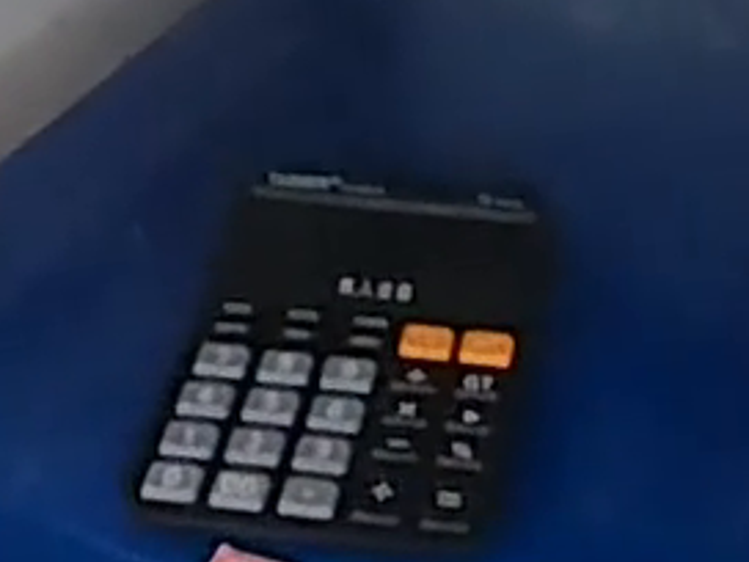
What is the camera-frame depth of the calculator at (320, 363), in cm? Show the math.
Edges: (382, 184), (294, 542)
Physical size across the line of sight ≈ 12.5 cm
Size in pixels = √((382 − 294)² + (542 − 184)²) = 369 px
Focal length ≈ 1660 px
Distance = focal length × physical size / size in pixels = 1660 × 12.5 / 369 = 56.2 cm
